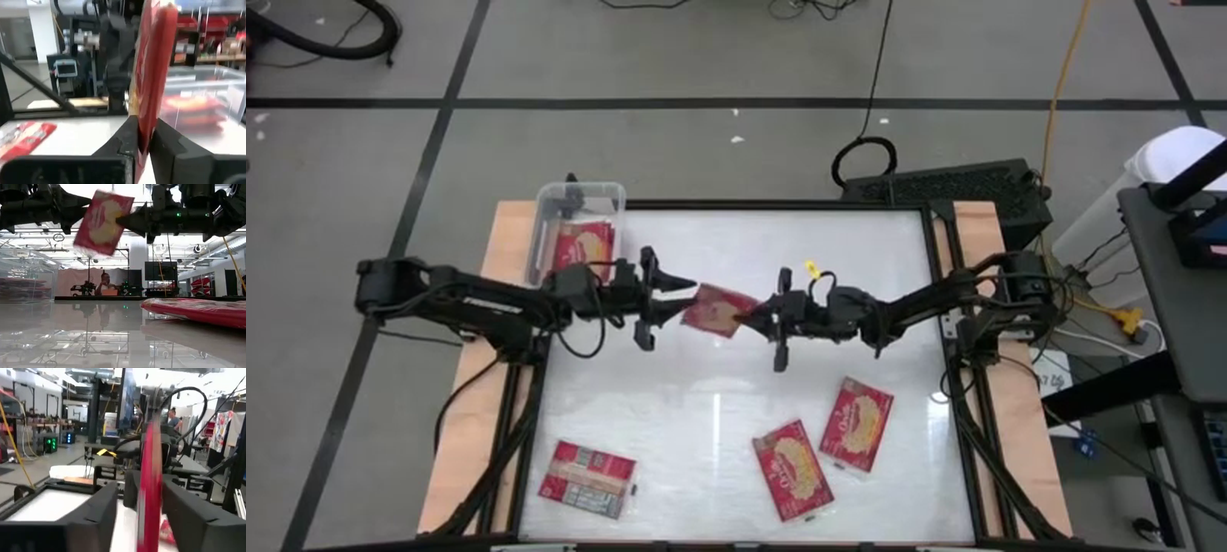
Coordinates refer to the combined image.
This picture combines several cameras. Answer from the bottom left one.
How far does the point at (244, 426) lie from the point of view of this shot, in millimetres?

About 583 millimetres.

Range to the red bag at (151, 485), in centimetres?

9.8 centimetres from the camera.

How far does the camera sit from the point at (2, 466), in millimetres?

Maybe 3421 millimetres.

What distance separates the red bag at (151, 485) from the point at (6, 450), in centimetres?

About 440.6 centimetres, straight-line.

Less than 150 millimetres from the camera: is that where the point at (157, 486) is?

Yep.

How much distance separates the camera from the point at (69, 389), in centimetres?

Roughly 545.7 centimetres.

